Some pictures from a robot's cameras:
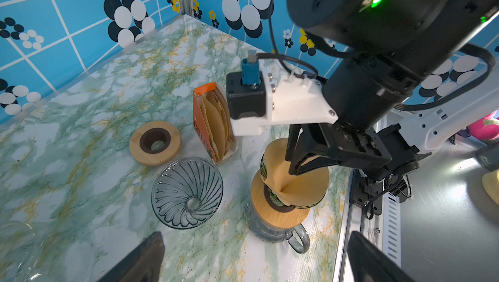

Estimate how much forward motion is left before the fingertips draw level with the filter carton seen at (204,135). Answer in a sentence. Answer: I'd say 29.8cm.
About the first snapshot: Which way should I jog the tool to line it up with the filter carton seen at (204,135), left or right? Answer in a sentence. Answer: It's left for the filter carton seen at (204,135).
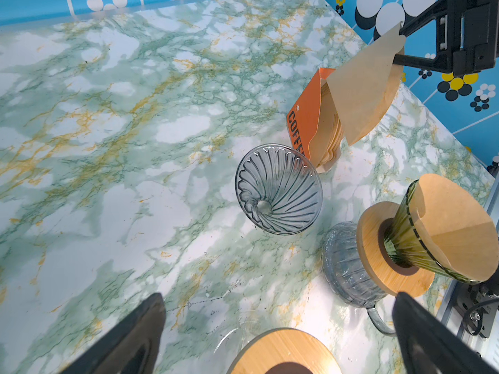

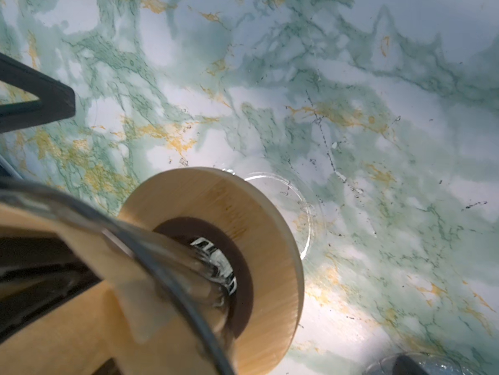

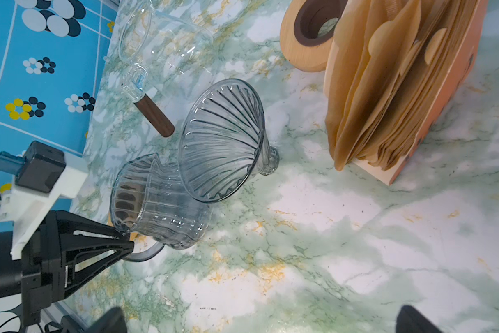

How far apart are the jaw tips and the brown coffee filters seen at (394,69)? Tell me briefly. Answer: roughly 14.7cm
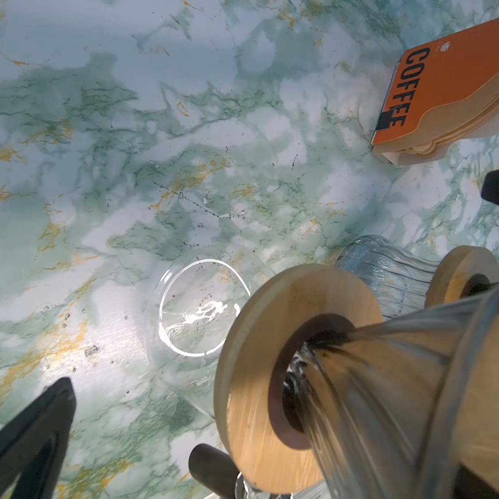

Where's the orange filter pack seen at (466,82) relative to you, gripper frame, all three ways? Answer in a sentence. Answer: That's 23.6cm right, 8.6cm up and 21.7cm forward.
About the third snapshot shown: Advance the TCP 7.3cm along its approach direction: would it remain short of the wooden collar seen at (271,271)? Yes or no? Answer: no
